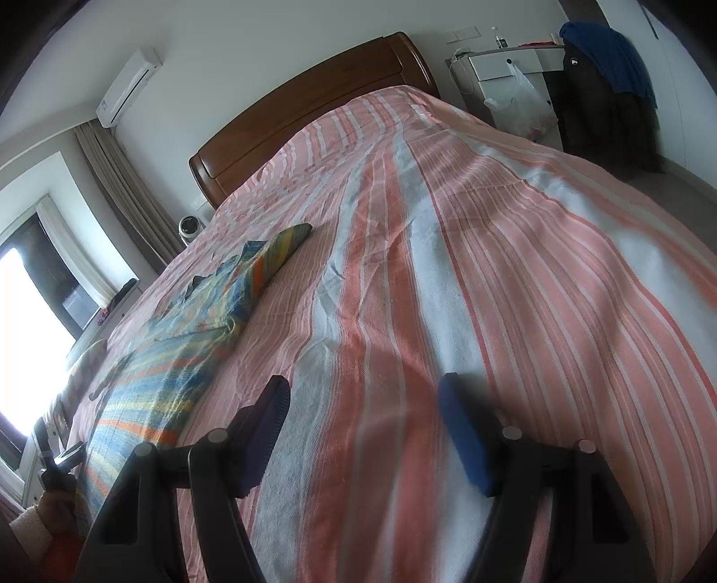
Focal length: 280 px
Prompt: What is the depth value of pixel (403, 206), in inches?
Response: Approx. 9.6 inches.

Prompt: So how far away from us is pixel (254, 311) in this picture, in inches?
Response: Approx. 9.5 inches.

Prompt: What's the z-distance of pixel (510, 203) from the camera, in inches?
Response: Approx. 6.7 inches.

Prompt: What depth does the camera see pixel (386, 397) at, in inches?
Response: Approx. 4.7 inches.

